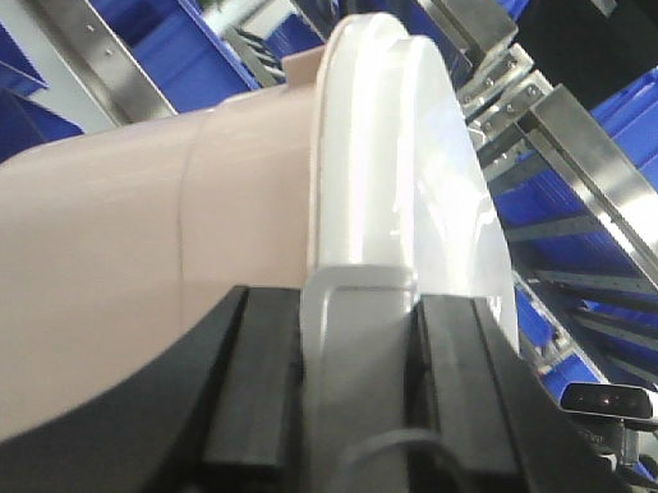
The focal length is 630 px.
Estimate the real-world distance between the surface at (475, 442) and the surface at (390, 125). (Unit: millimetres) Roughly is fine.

about 61 mm

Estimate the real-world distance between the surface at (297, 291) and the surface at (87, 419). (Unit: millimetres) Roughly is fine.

about 43 mm

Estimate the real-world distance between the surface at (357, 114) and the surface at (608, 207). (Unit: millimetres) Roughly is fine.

about 1010 mm

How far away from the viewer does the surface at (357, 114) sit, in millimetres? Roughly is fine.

about 117 mm

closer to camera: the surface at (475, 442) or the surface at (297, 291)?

the surface at (475, 442)

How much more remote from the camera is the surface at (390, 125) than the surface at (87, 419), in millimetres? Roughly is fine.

about 45 mm

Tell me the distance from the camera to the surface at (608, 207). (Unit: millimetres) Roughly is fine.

about 1021 mm

